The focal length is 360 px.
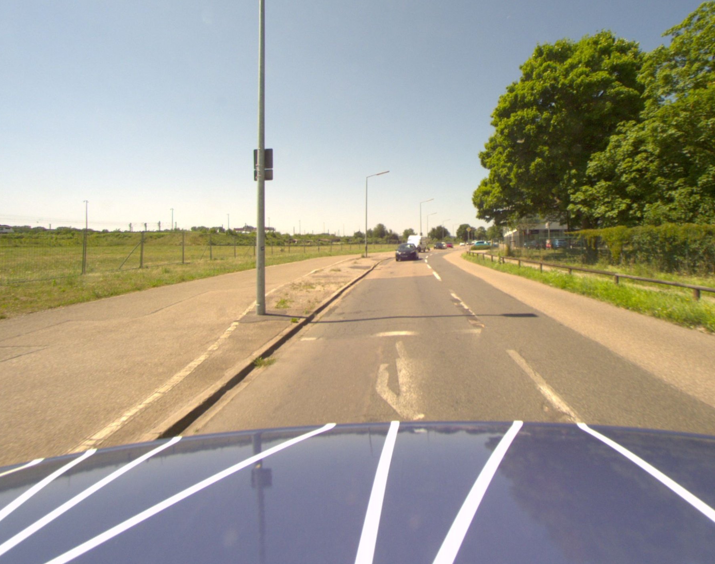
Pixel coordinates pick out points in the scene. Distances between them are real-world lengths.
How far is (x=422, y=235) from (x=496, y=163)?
100ft

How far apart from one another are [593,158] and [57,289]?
2538 cm

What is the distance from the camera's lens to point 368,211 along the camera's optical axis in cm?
3651

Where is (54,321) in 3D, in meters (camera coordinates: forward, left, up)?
(7.96, 5.86, -0.72)

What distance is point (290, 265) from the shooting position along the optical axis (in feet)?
77.0

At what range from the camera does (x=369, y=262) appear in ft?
94.7

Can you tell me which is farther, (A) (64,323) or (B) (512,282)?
(B) (512,282)

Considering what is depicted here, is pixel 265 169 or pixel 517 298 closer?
pixel 265 169

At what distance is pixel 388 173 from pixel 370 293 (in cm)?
2702

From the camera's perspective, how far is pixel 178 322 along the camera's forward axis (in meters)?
7.83

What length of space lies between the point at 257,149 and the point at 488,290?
7.60m

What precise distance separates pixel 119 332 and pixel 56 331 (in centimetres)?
111

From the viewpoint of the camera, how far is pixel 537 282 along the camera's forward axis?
12.3 m

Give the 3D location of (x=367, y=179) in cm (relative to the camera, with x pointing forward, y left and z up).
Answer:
(3661, -122, 1060)

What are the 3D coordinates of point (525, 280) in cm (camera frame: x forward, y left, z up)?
(1339, -647, 6)

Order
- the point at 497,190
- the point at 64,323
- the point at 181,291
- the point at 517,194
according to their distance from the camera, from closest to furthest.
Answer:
the point at 64,323, the point at 181,291, the point at 517,194, the point at 497,190

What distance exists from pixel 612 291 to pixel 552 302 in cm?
147

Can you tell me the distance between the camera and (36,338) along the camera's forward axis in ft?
22.2

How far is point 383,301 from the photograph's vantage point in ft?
33.4

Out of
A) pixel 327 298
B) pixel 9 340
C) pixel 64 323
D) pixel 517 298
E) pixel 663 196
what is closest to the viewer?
pixel 9 340

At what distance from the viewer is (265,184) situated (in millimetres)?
7497

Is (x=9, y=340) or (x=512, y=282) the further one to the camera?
(x=512, y=282)

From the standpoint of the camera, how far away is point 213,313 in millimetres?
8834
